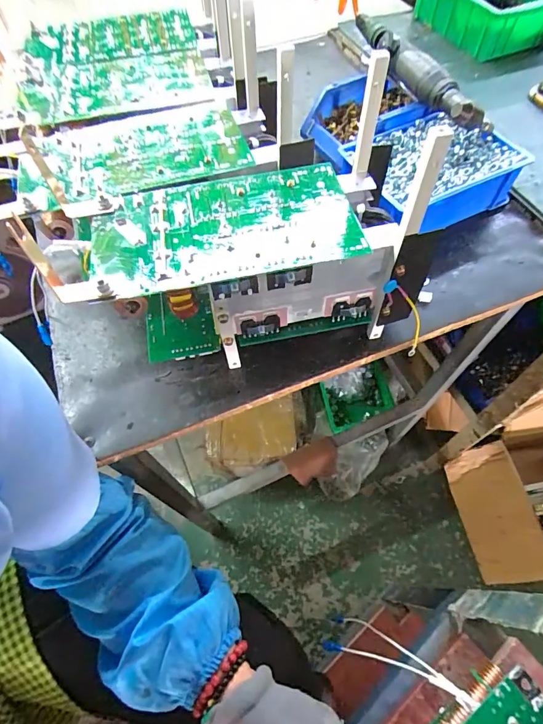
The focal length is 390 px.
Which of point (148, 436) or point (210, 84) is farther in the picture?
point (210, 84)

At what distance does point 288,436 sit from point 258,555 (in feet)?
1.060

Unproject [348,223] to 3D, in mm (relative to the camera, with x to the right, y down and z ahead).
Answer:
(66, -117, 328)

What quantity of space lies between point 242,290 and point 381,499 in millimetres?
931

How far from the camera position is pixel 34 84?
45.7 cm

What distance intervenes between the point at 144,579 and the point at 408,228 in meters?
0.385

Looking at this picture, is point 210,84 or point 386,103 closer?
point 210,84

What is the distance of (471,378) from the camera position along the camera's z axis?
32.39 inches

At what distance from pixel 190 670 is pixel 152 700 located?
0.054 meters

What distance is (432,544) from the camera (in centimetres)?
100.5

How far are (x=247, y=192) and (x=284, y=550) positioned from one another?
924 mm

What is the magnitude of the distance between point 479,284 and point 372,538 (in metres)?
0.797

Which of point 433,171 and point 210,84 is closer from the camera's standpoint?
point 433,171

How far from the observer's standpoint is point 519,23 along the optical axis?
66.6 cm

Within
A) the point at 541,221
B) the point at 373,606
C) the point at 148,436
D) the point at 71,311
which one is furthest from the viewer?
the point at 373,606

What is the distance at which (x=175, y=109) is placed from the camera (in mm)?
420

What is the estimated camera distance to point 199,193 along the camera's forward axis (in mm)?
349

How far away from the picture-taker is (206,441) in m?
0.986

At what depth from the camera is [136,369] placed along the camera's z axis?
1.363ft

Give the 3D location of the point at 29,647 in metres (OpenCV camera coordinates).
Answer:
(-0.237, 0.279, 0.378)

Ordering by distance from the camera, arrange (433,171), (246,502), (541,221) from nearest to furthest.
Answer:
(433,171) < (541,221) < (246,502)

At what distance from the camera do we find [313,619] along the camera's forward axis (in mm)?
929

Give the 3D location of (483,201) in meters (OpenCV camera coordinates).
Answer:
(0.270, -0.205, 0.493)
